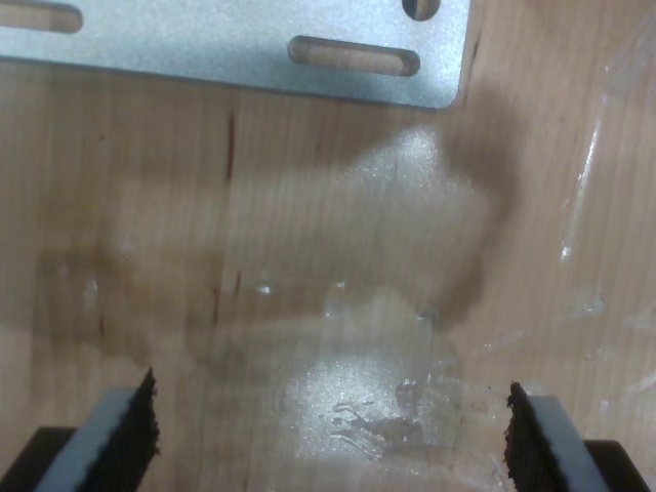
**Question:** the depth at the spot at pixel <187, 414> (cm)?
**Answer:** 16.7 centimetres

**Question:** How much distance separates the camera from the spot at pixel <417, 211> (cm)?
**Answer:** 16.2 centimetres

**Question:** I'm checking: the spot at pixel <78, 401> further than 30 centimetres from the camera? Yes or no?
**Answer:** no

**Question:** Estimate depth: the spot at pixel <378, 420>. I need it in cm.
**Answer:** 17.2 centimetres

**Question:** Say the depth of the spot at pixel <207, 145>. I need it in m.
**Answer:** 0.155 metres

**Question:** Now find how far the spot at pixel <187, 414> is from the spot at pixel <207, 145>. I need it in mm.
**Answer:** 71 millimetres

